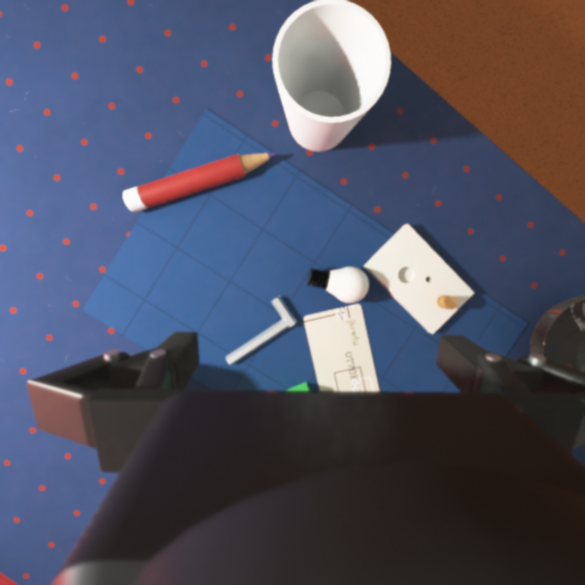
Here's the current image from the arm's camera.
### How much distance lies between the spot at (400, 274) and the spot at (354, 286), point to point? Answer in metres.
0.056 m

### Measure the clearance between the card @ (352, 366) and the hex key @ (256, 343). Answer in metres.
0.007 m

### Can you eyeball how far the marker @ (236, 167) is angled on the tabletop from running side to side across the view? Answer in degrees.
18°

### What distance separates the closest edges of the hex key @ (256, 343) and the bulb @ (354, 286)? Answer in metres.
0.027 m

